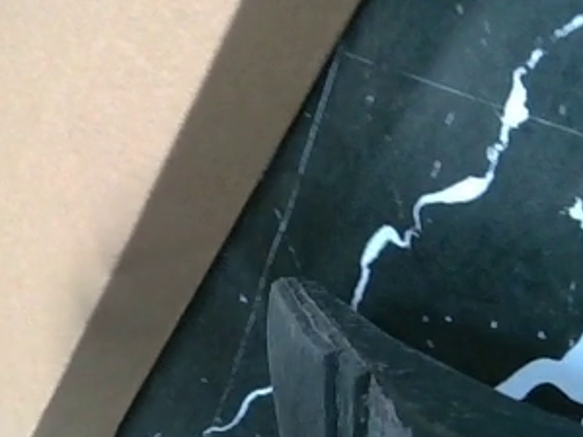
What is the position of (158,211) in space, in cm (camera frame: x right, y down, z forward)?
(-2.8, -0.1, 15.8)

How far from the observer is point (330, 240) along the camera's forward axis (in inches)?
6.38

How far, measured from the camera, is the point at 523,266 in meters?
0.134

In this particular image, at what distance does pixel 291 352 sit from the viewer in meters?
0.134

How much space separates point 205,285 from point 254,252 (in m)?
0.019

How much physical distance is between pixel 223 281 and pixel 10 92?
0.074 meters

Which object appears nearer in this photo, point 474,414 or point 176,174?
point 474,414

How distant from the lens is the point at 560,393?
13.1cm

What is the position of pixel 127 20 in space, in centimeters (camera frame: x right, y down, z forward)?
(-3.4, -4.1, 15.5)

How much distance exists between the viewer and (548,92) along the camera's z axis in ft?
0.430

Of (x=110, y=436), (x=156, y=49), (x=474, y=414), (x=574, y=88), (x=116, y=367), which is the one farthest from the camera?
(x=110, y=436)

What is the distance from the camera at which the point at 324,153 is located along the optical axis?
16.2cm

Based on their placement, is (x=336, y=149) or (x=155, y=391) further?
(x=155, y=391)

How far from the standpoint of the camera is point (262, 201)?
0.574ft

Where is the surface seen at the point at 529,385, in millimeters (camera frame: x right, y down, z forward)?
(38, 27, 134)

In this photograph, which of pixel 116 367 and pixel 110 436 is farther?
pixel 110 436

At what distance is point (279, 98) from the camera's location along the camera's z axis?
157 millimetres

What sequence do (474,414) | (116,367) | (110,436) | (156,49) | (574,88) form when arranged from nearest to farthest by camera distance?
(474,414), (574,88), (156,49), (116,367), (110,436)

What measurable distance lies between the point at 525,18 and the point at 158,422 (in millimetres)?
134

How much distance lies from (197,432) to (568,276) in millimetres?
101

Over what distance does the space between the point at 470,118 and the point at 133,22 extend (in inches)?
2.69

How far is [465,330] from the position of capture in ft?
0.465

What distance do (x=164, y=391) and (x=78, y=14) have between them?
9.8cm
